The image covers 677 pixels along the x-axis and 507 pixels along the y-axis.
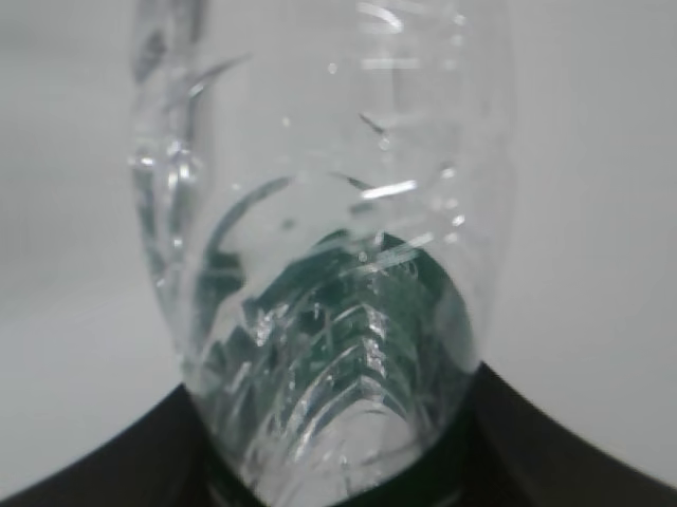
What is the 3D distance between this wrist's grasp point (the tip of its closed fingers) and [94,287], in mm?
236

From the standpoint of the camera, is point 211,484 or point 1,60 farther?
point 1,60

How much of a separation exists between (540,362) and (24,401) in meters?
0.33

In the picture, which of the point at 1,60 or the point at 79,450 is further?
the point at 79,450

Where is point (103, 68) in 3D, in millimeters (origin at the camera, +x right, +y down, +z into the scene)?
(-129, -91, 284)

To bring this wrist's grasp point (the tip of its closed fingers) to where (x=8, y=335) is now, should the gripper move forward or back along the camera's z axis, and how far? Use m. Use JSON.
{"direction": "forward", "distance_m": 0.146}

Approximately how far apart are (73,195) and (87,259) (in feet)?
0.12

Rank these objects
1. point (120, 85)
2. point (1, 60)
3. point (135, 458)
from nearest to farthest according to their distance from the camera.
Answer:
point (135, 458)
point (1, 60)
point (120, 85)

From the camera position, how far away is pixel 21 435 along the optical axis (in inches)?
11.24

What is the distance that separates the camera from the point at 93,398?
0.32 metres

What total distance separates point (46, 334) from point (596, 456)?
0.29 m

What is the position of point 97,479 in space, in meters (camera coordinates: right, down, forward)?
(-0.030, 0.030, 0.064)

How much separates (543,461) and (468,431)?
0.048ft

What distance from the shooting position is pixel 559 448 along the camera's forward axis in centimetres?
7.1

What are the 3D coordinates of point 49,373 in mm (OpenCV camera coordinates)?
(-163, 78, 293)

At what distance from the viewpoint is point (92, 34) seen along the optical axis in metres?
0.27

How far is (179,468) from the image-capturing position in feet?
0.22

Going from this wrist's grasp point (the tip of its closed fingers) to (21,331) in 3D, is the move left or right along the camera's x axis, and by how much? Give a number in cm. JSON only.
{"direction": "left", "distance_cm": 16.5}

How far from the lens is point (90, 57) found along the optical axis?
27.6cm

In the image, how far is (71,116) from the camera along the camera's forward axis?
0.900ft

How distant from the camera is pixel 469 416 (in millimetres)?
82

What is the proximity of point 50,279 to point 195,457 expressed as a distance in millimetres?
251

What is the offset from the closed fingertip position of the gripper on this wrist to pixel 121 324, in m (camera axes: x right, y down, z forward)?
(-0.138, 0.032, 0.210)

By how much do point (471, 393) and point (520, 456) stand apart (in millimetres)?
20

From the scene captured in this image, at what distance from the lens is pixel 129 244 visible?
32.4 cm

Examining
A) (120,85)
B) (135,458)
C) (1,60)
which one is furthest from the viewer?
(120,85)
